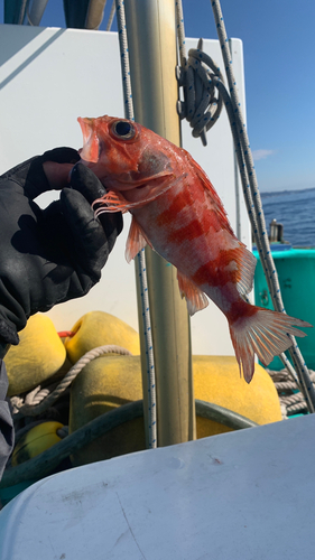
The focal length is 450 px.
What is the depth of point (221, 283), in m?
0.562
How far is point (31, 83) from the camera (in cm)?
132.8
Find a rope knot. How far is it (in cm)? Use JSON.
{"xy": [200, 91], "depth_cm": 79.1}
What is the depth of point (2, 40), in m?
1.312
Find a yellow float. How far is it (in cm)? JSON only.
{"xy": [126, 389], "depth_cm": 102.0}
